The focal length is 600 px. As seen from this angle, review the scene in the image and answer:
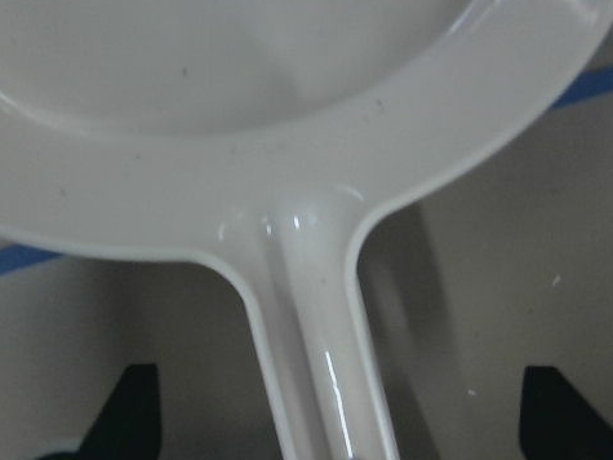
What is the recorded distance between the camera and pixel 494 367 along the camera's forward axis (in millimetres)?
245

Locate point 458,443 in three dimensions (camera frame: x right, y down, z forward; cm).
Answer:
(6.4, 9.0, 25.6)

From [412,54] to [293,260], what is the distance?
3.16 inches

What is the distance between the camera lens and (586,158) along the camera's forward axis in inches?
8.62

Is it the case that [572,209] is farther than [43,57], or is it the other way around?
[572,209]

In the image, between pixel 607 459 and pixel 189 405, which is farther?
pixel 189 405

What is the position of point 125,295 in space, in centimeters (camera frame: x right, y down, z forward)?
(-6.6, 2.4, 21.8)

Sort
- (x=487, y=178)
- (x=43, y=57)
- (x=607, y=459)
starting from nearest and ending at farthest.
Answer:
(x=607, y=459) → (x=43, y=57) → (x=487, y=178)

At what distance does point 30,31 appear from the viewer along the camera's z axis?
18.3 centimetres

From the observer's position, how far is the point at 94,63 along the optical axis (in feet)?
0.618

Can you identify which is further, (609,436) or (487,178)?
(487,178)

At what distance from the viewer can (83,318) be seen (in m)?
0.220

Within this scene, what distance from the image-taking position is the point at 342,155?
201 millimetres

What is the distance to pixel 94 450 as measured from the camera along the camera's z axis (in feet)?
0.331

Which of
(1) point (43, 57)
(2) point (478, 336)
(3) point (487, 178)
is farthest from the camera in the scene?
(2) point (478, 336)

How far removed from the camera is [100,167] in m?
0.198

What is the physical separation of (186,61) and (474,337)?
0.151 m

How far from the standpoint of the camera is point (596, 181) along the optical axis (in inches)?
8.75

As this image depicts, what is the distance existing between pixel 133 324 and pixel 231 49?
0.107 m

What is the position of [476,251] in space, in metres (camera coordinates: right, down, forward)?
(0.064, 0.008, 0.227)

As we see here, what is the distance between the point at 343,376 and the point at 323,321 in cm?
1.9

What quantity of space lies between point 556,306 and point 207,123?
0.153 meters

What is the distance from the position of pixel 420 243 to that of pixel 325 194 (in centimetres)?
4.8
